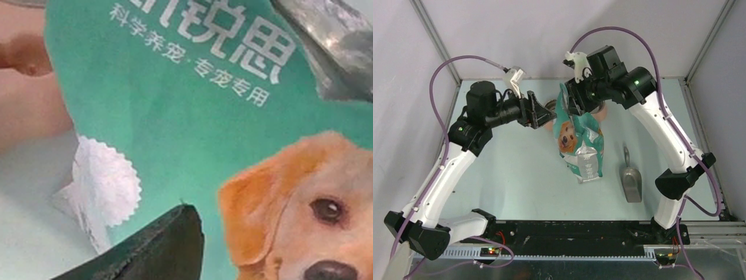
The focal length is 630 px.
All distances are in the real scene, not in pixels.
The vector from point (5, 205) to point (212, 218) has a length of 258 mm.
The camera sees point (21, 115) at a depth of 479 mm.
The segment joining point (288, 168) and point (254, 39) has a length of 57 mm.
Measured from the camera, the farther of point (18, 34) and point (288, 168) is point (18, 34).
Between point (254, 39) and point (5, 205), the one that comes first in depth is point (254, 39).
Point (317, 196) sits 237 mm from the camera.
